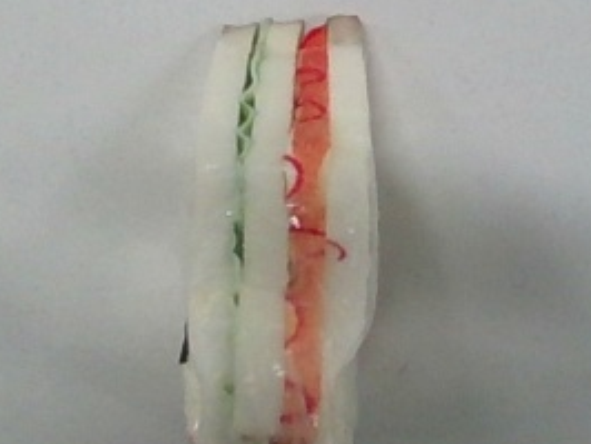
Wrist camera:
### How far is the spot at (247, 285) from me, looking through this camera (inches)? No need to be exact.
9 inches

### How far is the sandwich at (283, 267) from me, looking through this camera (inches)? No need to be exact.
9 inches

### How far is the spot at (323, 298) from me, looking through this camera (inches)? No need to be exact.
9 inches

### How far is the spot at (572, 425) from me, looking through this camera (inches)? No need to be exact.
12 inches

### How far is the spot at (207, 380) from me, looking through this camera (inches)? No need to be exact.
9 inches

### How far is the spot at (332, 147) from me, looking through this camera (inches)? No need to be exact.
9 inches

